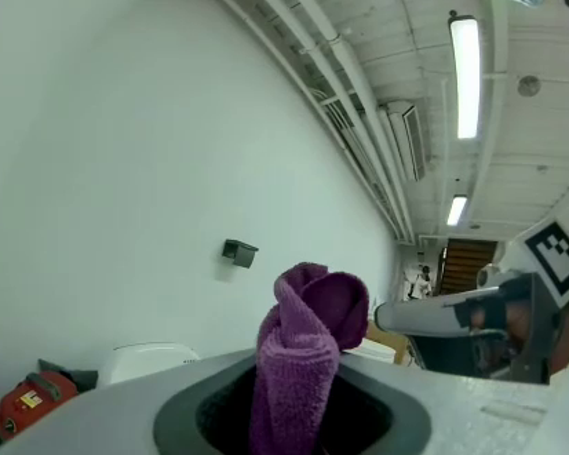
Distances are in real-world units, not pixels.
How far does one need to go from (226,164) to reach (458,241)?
6058mm

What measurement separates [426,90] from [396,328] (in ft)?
7.977

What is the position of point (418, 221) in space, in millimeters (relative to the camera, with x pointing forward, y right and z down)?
(4418, 3154, -193)

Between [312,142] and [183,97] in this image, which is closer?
[183,97]

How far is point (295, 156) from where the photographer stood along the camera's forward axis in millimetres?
1691

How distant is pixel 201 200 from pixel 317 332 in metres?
1.110

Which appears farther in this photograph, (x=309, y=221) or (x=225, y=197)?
(x=309, y=221)

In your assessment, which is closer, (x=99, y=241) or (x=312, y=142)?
(x=99, y=241)

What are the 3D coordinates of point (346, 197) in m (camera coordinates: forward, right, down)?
(2.510, 0.764, -0.374)

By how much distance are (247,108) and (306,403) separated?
1512mm

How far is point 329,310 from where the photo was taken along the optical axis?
98 mm

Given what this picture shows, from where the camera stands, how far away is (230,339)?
121.3cm

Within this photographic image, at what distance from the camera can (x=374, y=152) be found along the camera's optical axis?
2.249 meters

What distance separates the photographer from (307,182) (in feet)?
6.025

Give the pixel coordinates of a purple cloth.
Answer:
(302, 352)

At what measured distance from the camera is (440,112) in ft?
5.855

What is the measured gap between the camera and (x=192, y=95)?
98.4 cm

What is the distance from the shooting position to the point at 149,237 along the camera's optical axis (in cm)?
85.9
